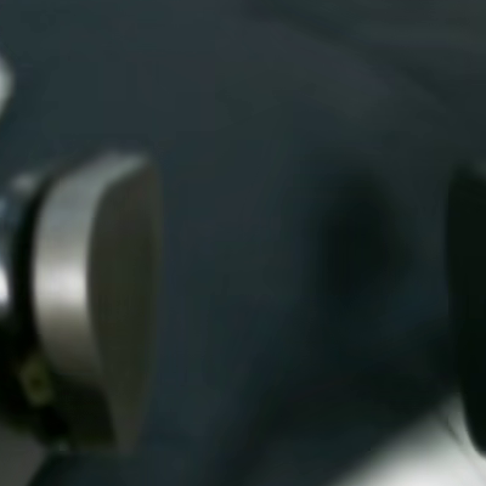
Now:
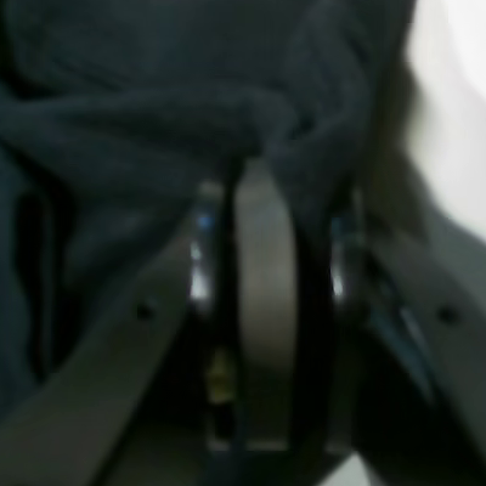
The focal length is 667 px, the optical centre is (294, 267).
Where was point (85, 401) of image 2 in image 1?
on the gripper
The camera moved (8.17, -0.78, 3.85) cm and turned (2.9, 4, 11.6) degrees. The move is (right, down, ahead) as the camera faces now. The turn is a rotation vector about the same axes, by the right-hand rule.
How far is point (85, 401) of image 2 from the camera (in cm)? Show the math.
In image 1: it moves with the camera, so can't triangulate
Depth by eye: about 7.0 cm
